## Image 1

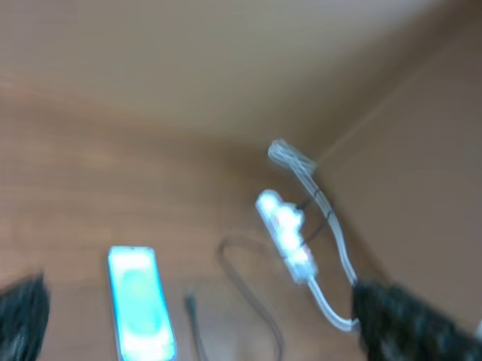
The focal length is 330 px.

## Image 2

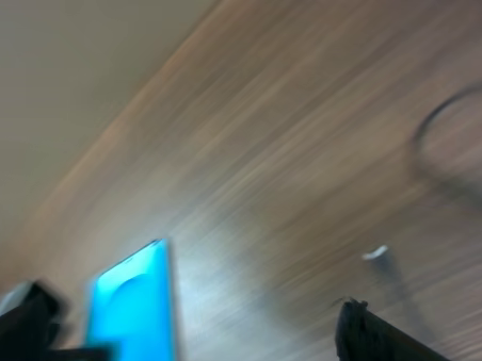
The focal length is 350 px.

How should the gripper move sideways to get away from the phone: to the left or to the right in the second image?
Right.
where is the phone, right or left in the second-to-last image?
Left.
